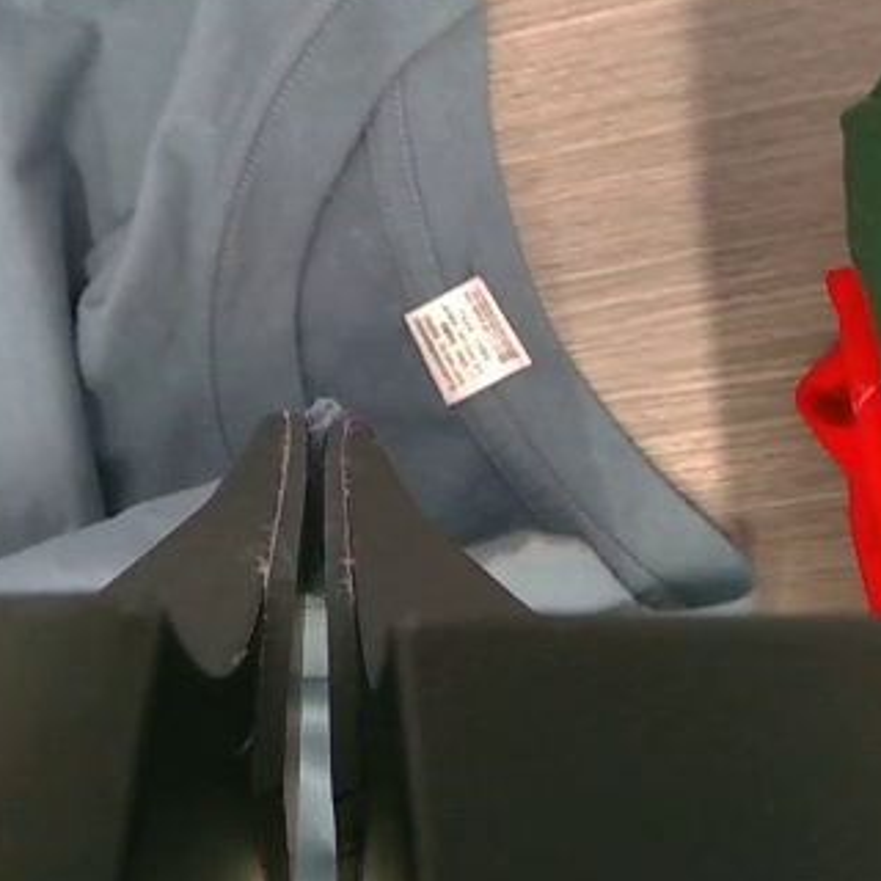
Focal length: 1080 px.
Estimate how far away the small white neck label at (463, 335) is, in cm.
27.8
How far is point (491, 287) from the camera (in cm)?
27.7
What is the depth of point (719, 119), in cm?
26.2
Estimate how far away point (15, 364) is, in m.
0.311
